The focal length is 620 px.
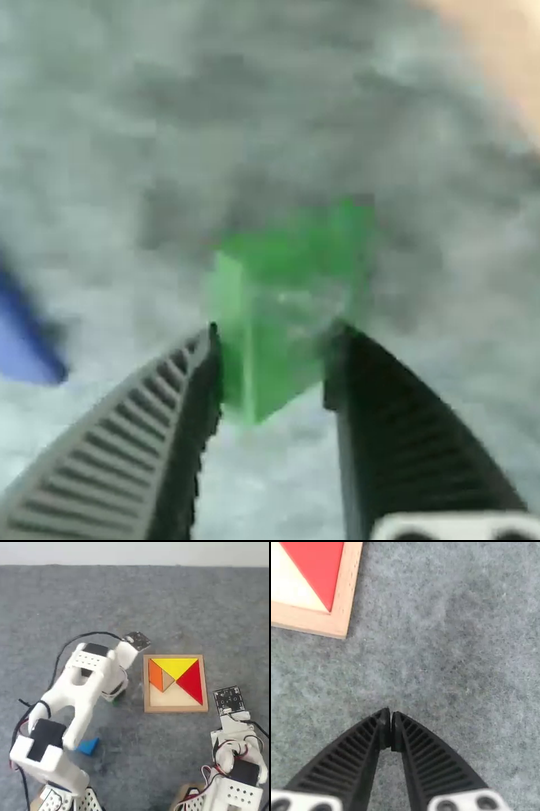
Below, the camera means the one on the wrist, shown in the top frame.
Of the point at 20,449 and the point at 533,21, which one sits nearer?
the point at 533,21

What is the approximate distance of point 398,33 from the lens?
0.11 m

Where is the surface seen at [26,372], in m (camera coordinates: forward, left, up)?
(0.130, 0.050, -0.021)

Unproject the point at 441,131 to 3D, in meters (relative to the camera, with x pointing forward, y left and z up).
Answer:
(0.116, -0.032, 0.026)

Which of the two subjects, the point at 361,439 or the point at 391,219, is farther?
the point at 391,219

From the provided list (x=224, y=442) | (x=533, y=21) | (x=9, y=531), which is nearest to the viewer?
(x=9, y=531)

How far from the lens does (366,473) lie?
8.9 centimetres

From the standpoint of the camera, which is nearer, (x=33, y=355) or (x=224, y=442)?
(x=33, y=355)

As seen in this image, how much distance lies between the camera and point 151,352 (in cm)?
13.9

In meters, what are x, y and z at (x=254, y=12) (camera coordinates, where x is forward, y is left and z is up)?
(0.107, 0.003, 0.044)

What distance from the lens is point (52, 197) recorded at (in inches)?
4.83

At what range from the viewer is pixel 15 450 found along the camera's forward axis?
0.498ft

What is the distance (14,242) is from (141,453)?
59 millimetres

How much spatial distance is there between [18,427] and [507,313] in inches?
4.55

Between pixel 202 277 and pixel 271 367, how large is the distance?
26 mm

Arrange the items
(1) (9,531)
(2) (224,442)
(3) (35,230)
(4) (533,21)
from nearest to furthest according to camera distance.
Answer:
(1) (9,531), (4) (533,21), (3) (35,230), (2) (224,442)

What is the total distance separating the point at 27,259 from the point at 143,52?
0.161 ft

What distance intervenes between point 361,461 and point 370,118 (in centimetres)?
6.2

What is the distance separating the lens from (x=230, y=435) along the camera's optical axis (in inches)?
5.85

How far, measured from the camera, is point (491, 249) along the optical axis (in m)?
0.13

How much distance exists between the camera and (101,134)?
4.60 inches

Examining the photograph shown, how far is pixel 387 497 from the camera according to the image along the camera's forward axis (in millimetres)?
85

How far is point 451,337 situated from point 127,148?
0.08 meters
